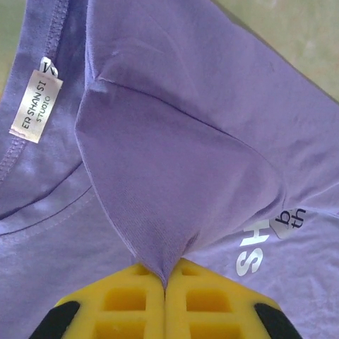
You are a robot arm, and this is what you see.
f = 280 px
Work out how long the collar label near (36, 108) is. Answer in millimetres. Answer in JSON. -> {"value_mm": 41}
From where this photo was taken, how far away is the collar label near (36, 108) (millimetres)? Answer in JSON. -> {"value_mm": 161}
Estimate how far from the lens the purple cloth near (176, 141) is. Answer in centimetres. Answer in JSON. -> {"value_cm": 17.7}
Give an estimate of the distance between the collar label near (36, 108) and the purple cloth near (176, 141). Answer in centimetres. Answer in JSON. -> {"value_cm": 8.6}
